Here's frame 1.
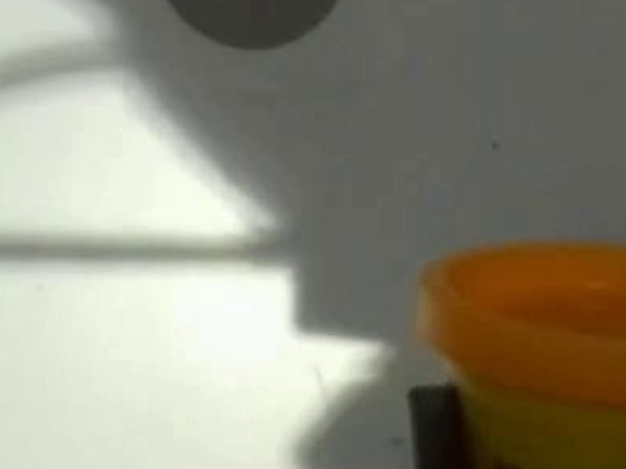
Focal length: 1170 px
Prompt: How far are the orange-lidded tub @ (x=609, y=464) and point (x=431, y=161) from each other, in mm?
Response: 100 millimetres.

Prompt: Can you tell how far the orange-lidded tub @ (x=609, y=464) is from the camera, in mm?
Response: 146 millimetres.

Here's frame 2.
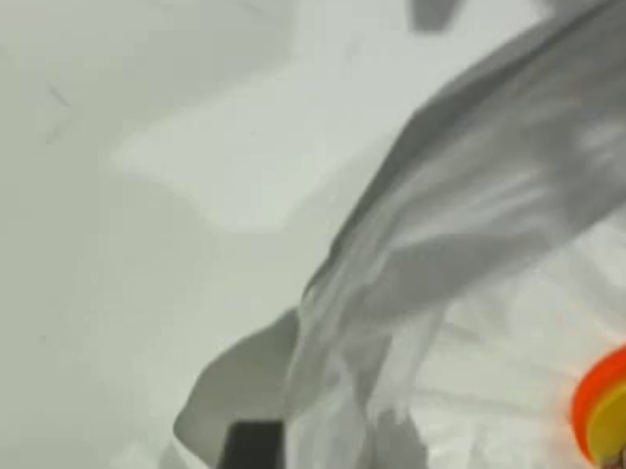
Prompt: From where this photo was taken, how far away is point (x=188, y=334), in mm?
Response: 323 millimetres.

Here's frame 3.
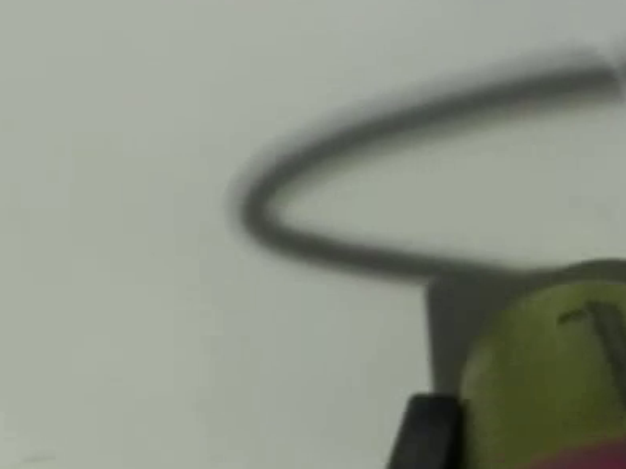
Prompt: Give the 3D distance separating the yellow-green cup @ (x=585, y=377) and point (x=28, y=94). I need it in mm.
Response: 98 millimetres.

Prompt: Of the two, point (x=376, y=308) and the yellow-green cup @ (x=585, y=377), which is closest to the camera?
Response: The yellow-green cup @ (x=585, y=377).

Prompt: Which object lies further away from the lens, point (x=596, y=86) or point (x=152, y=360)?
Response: Point (x=152, y=360).

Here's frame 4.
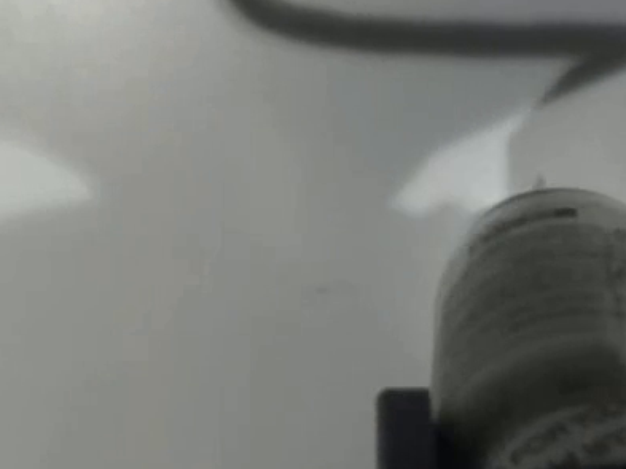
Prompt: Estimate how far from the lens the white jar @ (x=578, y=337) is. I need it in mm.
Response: 151 millimetres.

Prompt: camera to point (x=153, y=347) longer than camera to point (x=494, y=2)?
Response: Yep.

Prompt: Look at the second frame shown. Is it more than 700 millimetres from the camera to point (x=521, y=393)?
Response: Nope.

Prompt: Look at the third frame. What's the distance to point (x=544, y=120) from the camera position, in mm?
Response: 163 millimetres.

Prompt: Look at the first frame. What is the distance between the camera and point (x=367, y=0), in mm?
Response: 231 millimetres.

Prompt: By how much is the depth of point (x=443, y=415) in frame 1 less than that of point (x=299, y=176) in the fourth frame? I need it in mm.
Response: 59 millimetres.

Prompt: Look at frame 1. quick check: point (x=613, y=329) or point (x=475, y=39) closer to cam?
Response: Point (x=613, y=329).

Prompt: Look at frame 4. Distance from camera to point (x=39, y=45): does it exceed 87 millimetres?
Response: Yep.

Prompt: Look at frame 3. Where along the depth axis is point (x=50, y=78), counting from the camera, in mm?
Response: 184 millimetres.

